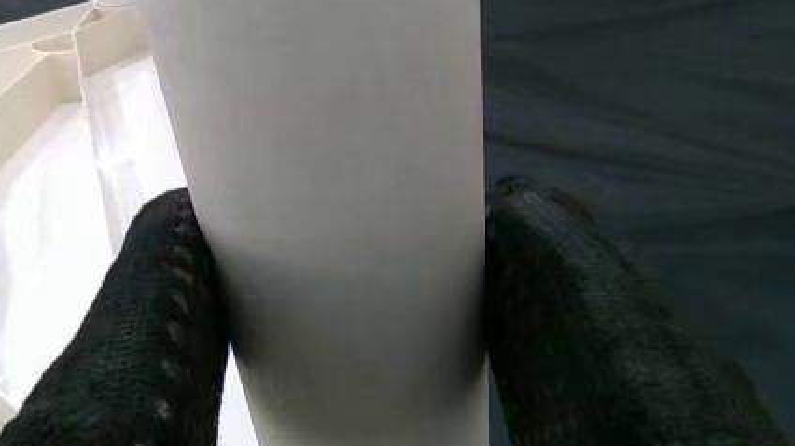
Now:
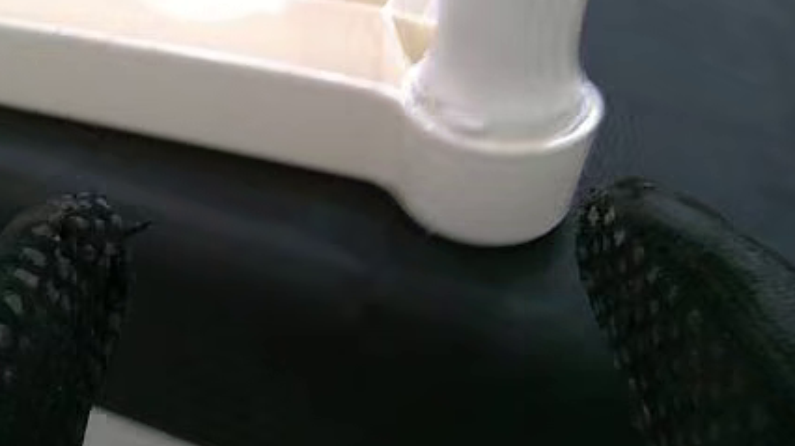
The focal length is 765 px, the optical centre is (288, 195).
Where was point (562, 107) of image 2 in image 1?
out of view
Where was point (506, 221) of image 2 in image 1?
out of view
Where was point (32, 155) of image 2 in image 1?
out of view
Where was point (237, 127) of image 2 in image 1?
out of view
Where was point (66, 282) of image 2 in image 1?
on the gripper
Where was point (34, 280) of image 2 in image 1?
on the gripper
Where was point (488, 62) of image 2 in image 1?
out of view
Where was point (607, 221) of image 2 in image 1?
on the gripper
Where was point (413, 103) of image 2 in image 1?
out of view
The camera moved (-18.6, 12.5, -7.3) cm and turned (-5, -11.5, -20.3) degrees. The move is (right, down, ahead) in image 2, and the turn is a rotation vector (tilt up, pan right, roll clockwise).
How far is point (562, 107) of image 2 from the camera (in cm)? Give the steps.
Match in image 1: out of view, so can't triangulate
Depth by eye ≈ 20.2 cm
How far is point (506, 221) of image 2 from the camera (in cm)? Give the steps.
Match in image 1: out of view, so can't triangulate
Depth by eye ≈ 21.5 cm
